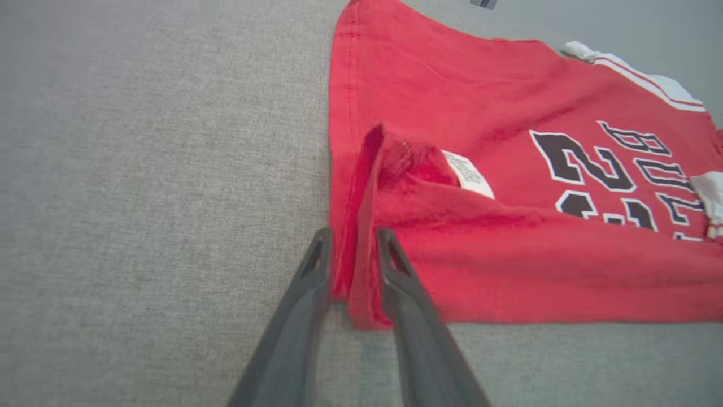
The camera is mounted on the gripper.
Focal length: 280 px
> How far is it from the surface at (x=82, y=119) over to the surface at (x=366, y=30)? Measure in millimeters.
roughly 180 mm
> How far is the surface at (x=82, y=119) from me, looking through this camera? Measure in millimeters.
roughly 130 mm
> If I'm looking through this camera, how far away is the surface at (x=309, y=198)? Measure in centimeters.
roughly 13.5 cm
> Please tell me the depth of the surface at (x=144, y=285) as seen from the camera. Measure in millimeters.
roughly 102 mm
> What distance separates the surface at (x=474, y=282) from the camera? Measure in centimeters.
roughly 12.7 cm
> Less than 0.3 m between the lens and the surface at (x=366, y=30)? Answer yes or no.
yes
